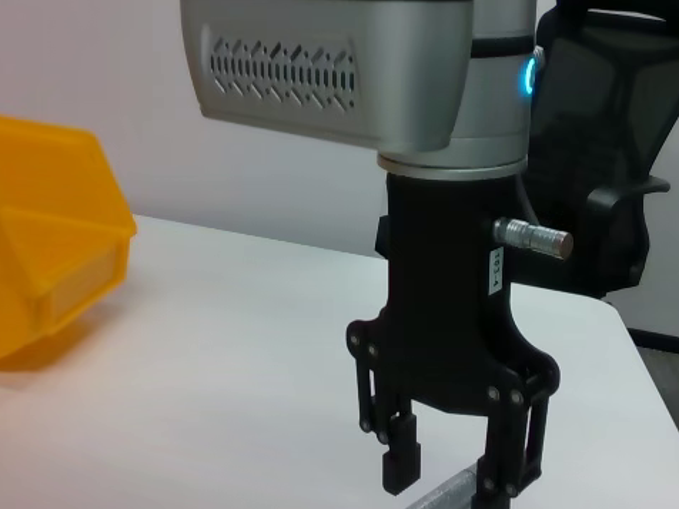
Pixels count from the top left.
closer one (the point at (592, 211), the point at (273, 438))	the point at (273, 438)
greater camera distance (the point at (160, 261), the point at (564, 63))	the point at (564, 63)
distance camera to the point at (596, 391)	588mm
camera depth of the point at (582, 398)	575mm
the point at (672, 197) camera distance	2735mm
